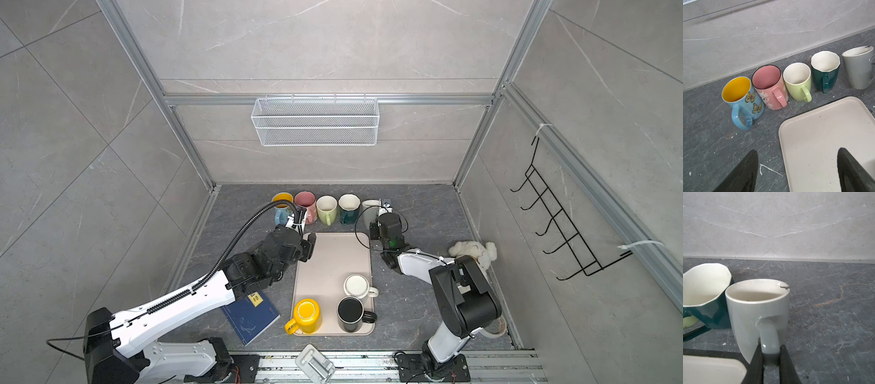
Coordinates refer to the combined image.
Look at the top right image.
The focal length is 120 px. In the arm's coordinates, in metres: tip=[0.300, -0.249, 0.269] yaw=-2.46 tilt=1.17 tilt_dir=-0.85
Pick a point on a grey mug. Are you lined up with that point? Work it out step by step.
Grey mug: at (858, 69)
Going straight down, the gripper lands at: (809, 184)
Offset right in the picture ~ 0.154 m
Offset up in the picture ~ 0.231 m
Picture right, in the arm's axes = (cos(yaw), sin(yaw)) = (cos(-2.46), sin(-2.46)) = (-0.777, -0.630)
Picture up, in the arm's axes = (-sin(yaw), cos(yaw)) = (0.630, -0.777)
Move = offset right * picture right + offset up * picture up = 0.154 * (-0.777, -0.630) + 0.231 * (0.630, -0.777) = (0.026, -0.277) m
New position = tip + move = (0.300, -0.249) + (0.026, -0.277) = (0.326, -0.526) m
Distance to move = sqrt(0.026**2 + (-0.277)**2) = 0.278 m
Lined up (within 0.02 m)? 0.278 >= 0.02, so no
